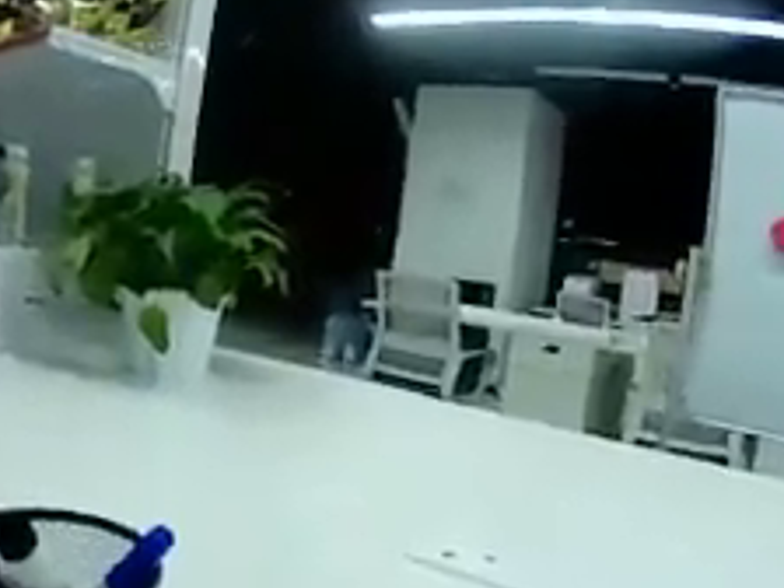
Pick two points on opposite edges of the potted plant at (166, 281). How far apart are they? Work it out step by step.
True span ≈ 31.9 cm
Edge pixels: (75, 281), (285, 281)
Span in pixels = 285 − 75 = 210 px
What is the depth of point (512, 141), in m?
5.445
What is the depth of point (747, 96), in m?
1.063
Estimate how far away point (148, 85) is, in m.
1.292
